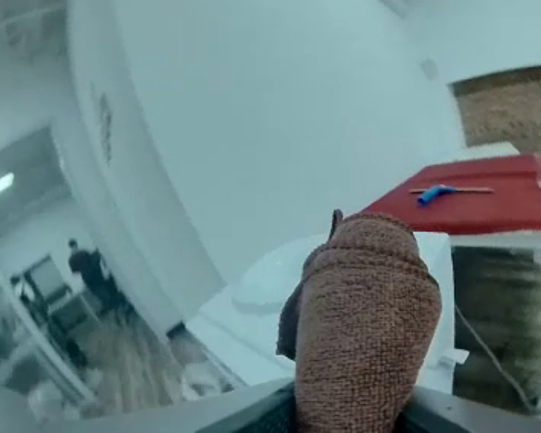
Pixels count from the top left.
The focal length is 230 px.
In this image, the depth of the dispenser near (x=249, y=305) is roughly 23.3 centimeters.
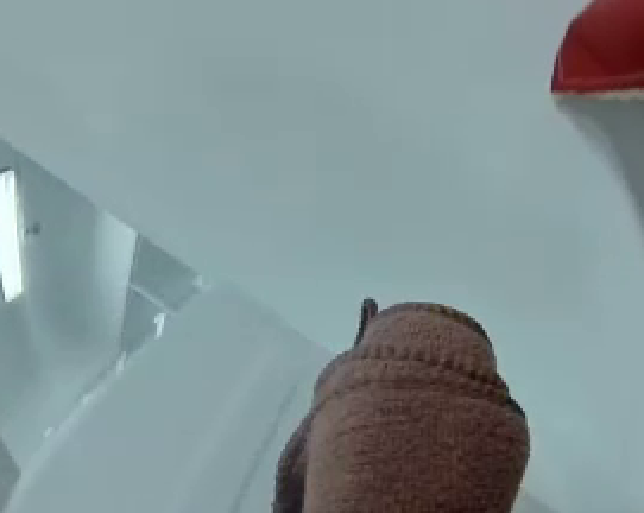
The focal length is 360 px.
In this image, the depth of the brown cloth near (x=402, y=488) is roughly 5.8 centimeters.
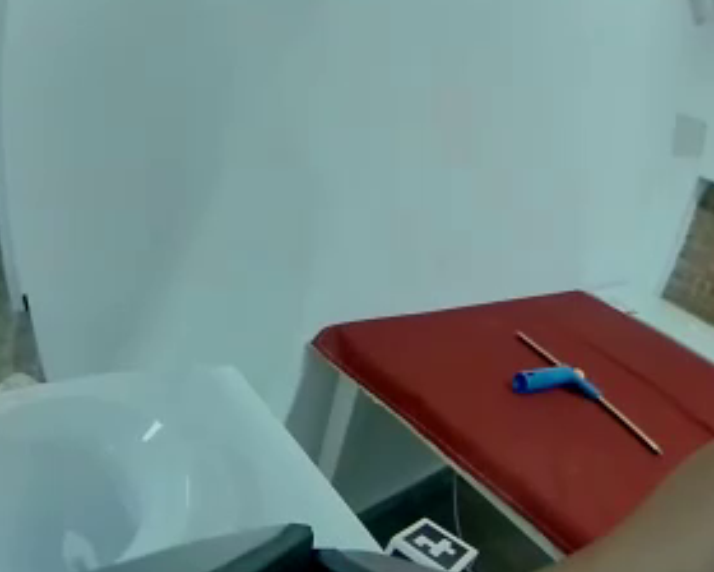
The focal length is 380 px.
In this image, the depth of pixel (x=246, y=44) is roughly 37.6 centimeters.
